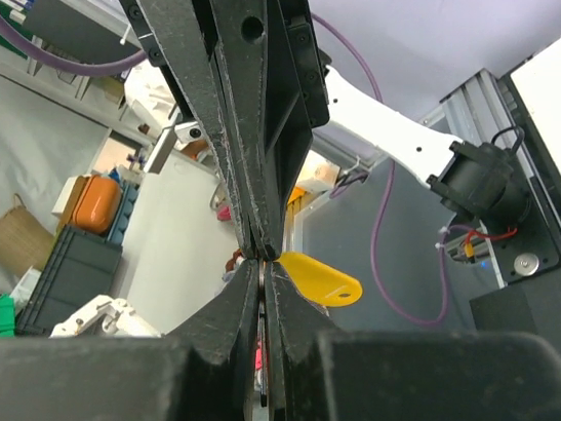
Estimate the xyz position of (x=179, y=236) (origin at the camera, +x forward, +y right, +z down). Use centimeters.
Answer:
(264.3, -66.2, 17.3)

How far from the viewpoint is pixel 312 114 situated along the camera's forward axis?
0.194 metres

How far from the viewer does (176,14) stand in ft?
0.466

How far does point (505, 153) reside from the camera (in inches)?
18.59

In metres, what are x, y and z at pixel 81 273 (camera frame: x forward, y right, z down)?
(2.054, -1.033, 0.328)

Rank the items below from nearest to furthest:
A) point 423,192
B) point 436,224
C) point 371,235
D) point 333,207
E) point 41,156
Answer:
point 436,224
point 423,192
point 371,235
point 333,207
point 41,156

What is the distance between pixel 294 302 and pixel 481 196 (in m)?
0.440

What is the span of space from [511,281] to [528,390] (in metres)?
0.560

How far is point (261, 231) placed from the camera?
140mm

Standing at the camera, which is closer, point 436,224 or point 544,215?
point 544,215

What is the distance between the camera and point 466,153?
1.539 ft

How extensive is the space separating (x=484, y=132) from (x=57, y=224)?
97.32 inches

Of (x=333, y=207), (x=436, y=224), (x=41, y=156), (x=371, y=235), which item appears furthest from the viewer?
(x=41, y=156)

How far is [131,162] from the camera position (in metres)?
2.955

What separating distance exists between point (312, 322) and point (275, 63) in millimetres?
120

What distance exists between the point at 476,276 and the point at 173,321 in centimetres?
204.6

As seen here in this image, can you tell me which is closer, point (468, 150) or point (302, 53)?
point (302, 53)

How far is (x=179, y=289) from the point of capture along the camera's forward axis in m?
2.447

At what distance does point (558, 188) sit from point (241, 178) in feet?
1.728

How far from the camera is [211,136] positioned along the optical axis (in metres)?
0.145

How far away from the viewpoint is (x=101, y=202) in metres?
2.350

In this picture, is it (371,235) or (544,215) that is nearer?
(544,215)

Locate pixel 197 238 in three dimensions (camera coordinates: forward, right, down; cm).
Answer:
(271.3, -56.1, 19.1)
